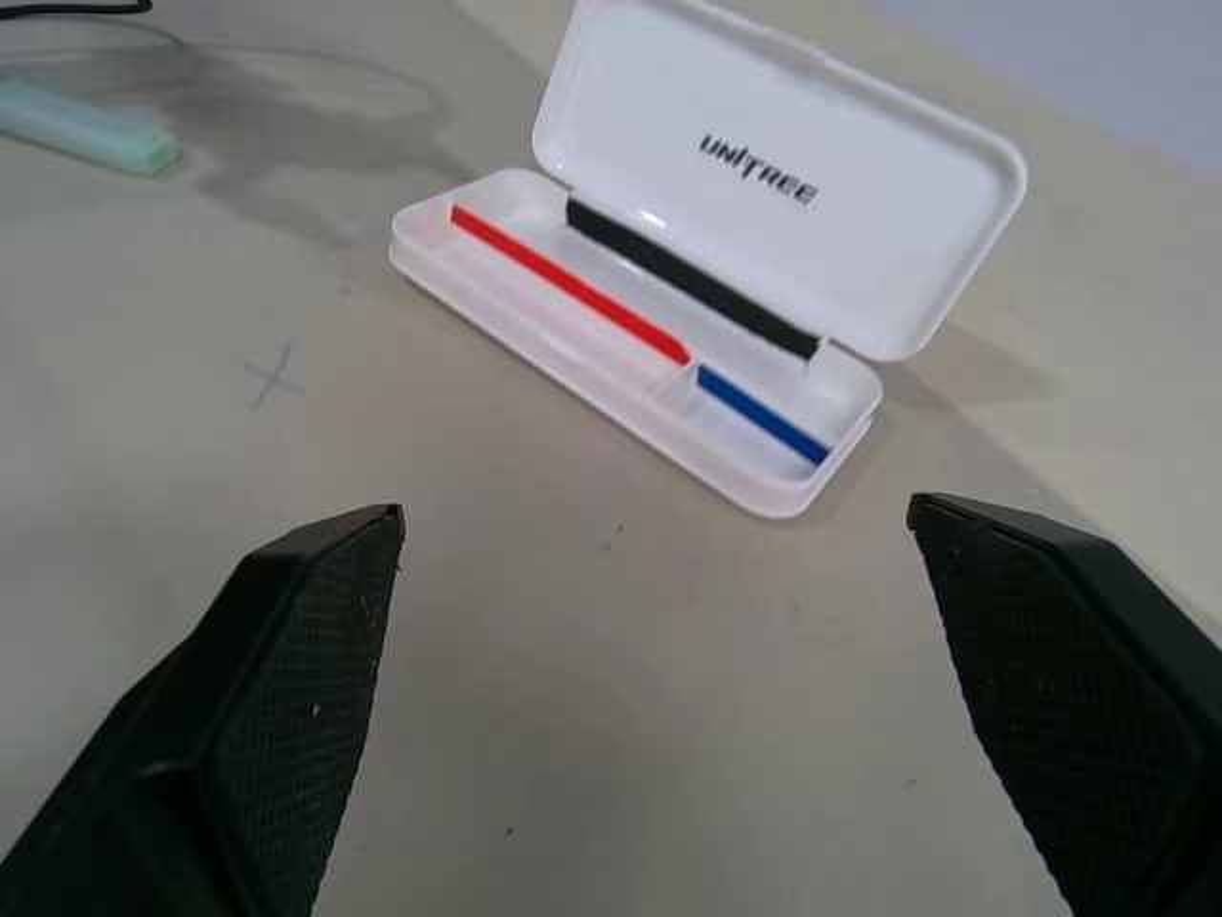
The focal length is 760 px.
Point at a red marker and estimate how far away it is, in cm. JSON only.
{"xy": [663, 342], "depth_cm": 29.9}
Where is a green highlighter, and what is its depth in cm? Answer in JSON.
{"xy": [69, 125], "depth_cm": 31.2}
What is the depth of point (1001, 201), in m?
0.258
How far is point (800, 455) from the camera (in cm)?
27.4
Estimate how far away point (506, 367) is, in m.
0.279
